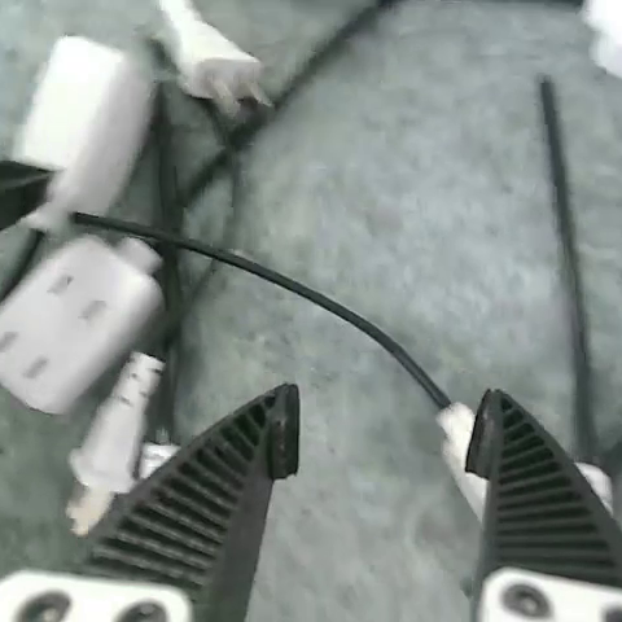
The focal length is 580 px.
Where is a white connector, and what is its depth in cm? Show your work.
Location: (220, 71)
Endpoints: (182, 87), (225, 38)
Size in pixels = sqrt((225 - 182)^2 + (87 - 38)^2) = 65 px
Actual size ≈ 2.2 cm
Distance = focal length * actual size / size in pixels = 580 * 2.2 / 65 = 19.6 cm
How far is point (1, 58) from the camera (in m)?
0.201
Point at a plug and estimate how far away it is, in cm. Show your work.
Location: (75, 314)
Endpoints: (6, 388), (143, 244)
Size in pixels = sqrt((143 - 6)^2 + (388 - 244)^2) = 199 px
Actual size ≈ 5.6 cm
Distance = focal length * actual size / size in pixels = 580 * 5.6 / 199 = 16.3 cm
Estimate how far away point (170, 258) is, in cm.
18.6
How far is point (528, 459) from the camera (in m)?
0.104
